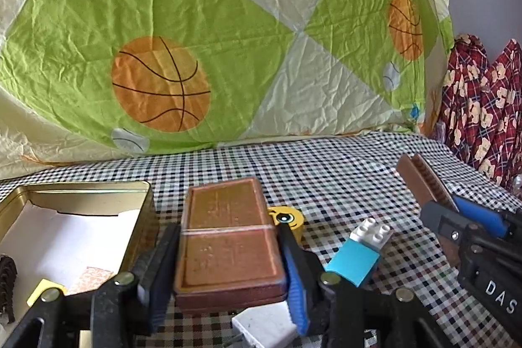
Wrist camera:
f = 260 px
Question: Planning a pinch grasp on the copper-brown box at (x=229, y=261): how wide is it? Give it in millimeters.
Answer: about 42mm

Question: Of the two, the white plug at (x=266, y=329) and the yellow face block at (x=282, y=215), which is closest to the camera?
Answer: the white plug

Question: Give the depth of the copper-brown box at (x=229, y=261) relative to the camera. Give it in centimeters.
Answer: about 9.5cm

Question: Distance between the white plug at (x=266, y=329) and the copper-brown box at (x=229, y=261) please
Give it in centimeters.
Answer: about 8.4cm

